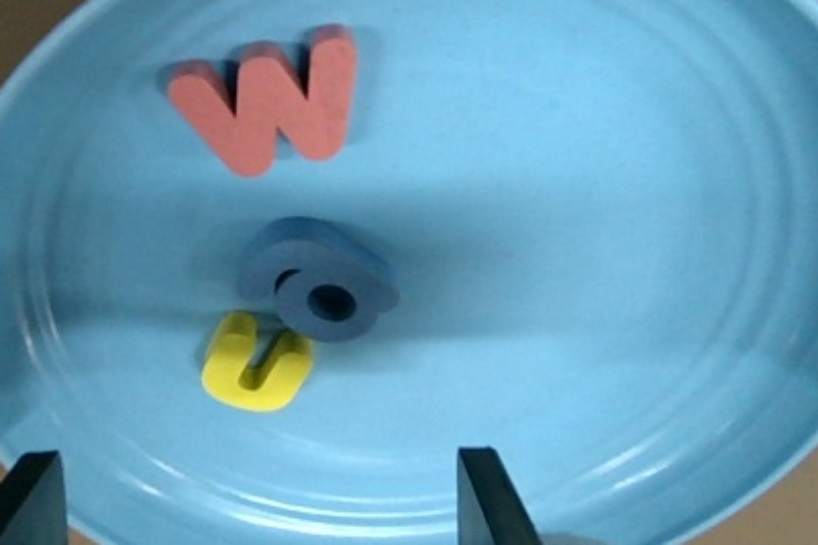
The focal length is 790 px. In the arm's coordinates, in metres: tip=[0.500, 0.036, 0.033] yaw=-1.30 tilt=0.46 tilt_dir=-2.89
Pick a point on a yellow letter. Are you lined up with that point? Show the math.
Yellow letter: at (249, 392)
Going straight down, the gripper lands at: (267, 372)
Error right in the image ≈ -0.005 m
Error up in the image ≈ -0.006 m
Image right, in the arm's axes = (cos(yaw), sin(yaw)) = (cos(-1.30), sin(-1.30)) = (0.267, -0.964)
Image up, in the arm's axes = (-sin(yaw), cos(yaw)) = (0.964, 0.267)
Move = error right × image right + error up × image up = -0.005 × (0.267, -0.964) + (-0.006) × (0.964, 0.267) = (-0.007, 0.003) m
Target = tip + move = (0.500, 0.036) + (-0.007, 0.003) = (0.493, 0.039) m
Distance to move = √((-0.007)² + 0.003²) = 0.008 m
Lined up (within 0.02 m)? 0.008 < 0.02, so yes
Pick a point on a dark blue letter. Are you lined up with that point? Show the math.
Dark blue letter: at (313, 282)
Going straight down, the gripper lands at: (267, 372)
Error right in the image ≈ 0.011 m
Error up in the image ≈ 0.027 m
Image right, in the arm's axes = (cos(yaw), sin(yaw)) = (cos(-1.30), sin(-1.30)) = (0.267, -0.964)
Image up, in the arm's axes = (-sin(yaw), cos(yaw)) = (0.964, 0.267)
Move = error right × image right + error up × image up = 0.011 × (0.267, -0.964) + 0.027 × (0.964, 0.267) = (0.029, -0.003) m
Target = tip + move = (0.500, 0.036) + (0.029, -0.003) = (0.529, 0.033) m
Distance to move = √(0.029² + (-0.003)²) = 0.029 m
Lined up (within 0.02 m)? 0.029 ≥ 0.02, so no
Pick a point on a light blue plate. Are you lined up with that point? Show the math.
Light blue plate: at (680, 101)
Going straight down, the gripper lands at: (267, 372)
Error right in the image ≈ 0.084 m
Error up in the image ≈ 0.067 m
Image right, in the arm's axes = (cos(yaw), sin(yaw)) = (cos(-1.30), sin(-1.30)) = (0.267, -0.964)
Image up, in the arm's axes = (-sin(yaw), cos(yaw)) = (0.964, 0.267)
Move = error right × image right + error up × image up = 0.084 × (0.267, -0.964) + 0.067 × (0.964, 0.267) = (0.087, -0.063) m
Target = tip + move = (0.500, 0.036) + (0.087, -0.063) = (0.587, -0.027) m
Distance to move = √(0.087² + (-0.063)²) = 0.107 m
Lined up (within 0.02 m)? 0.107 ≥ 0.02, so no
